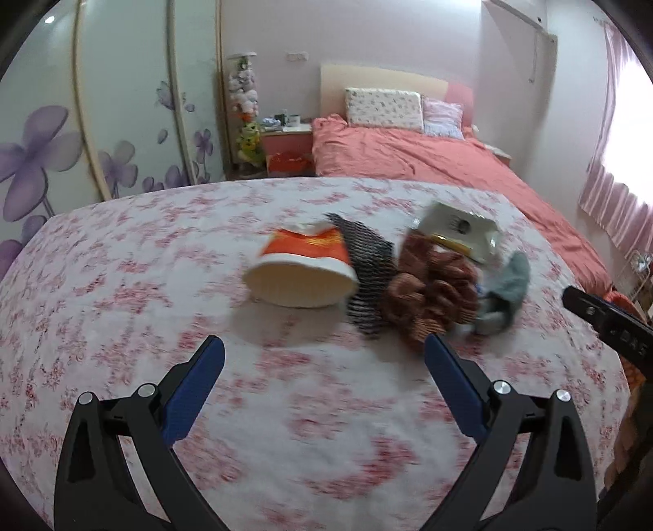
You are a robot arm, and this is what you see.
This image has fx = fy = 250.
For the surface at (411, 71) versus the surface at (232, 399), the deeper object is the surface at (411, 71).
Measured from the camera, the closer of the surface at (490, 387) and the surface at (307, 311) is the surface at (490, 387).
The estimated depth of the surface at (157, 145) from the camera is 105.8 cm.
